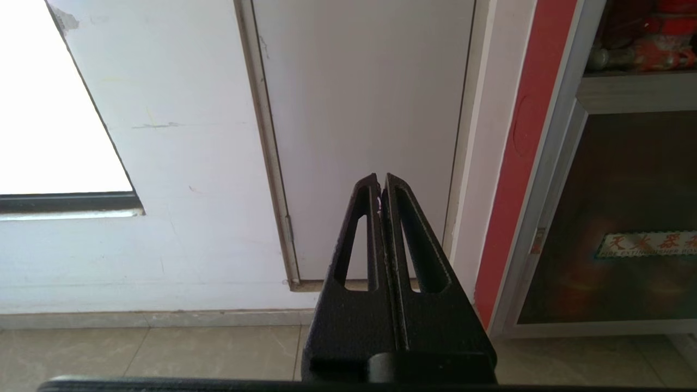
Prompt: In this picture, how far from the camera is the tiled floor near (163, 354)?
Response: 1328 millimeters.

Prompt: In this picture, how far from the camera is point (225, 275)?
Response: 1283 millimeters.

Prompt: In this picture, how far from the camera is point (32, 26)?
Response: 896 millimeters.

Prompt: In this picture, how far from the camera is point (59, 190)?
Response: 1195 millimeters.

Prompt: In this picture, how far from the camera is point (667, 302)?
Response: 1040 millimeters.

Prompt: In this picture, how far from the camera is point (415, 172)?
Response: 1046 millimeters.

